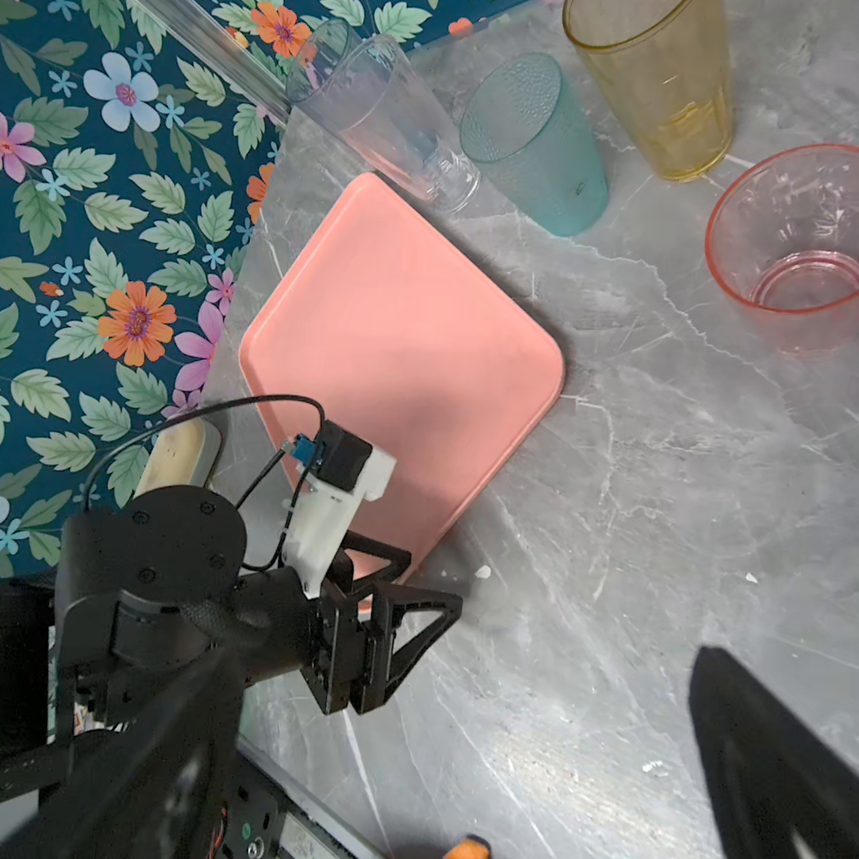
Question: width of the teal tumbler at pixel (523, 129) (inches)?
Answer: ~3.0 in

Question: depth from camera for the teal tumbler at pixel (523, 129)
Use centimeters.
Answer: ~33.4 cm

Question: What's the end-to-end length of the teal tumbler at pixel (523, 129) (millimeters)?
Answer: ~126 mm

